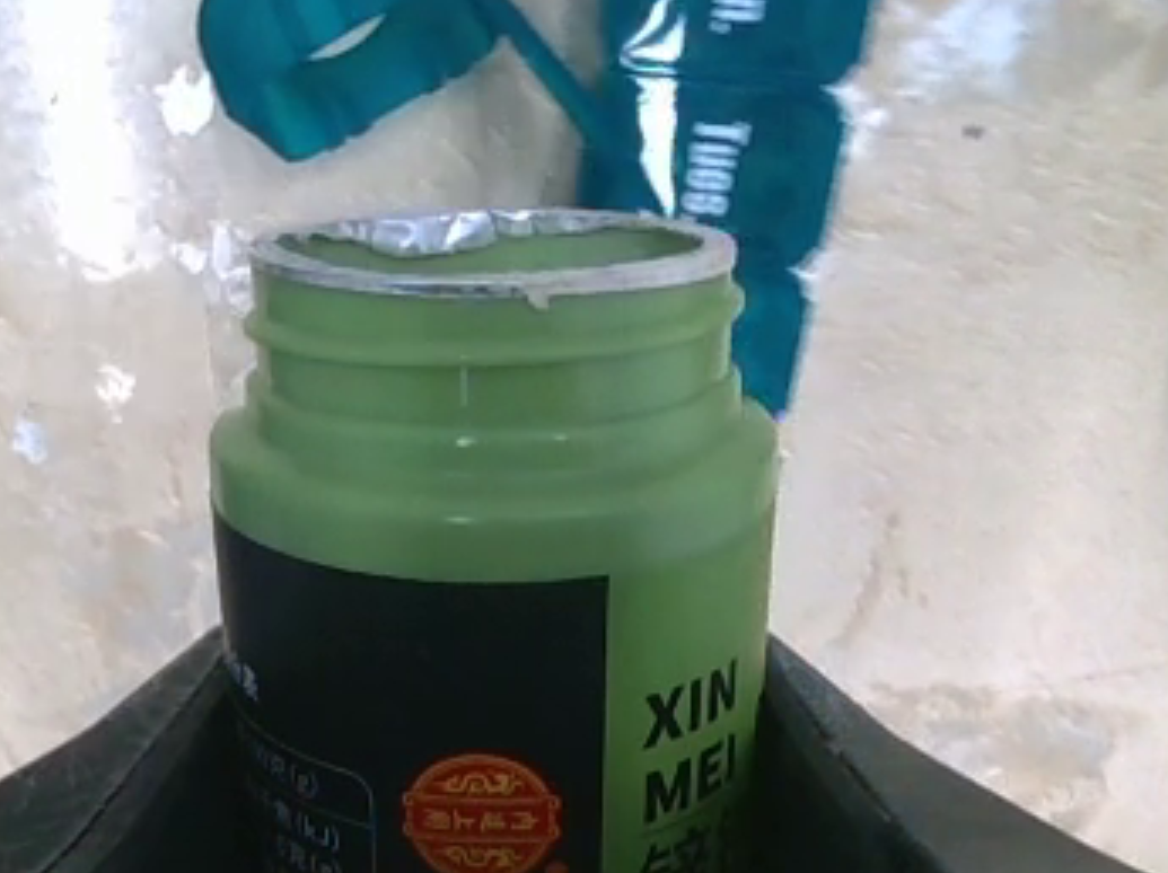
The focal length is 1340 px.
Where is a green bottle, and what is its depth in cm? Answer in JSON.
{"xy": [492, 478], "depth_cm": 9.4}
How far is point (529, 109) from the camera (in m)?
0.220
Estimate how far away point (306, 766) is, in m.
0.106
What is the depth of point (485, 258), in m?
0.107
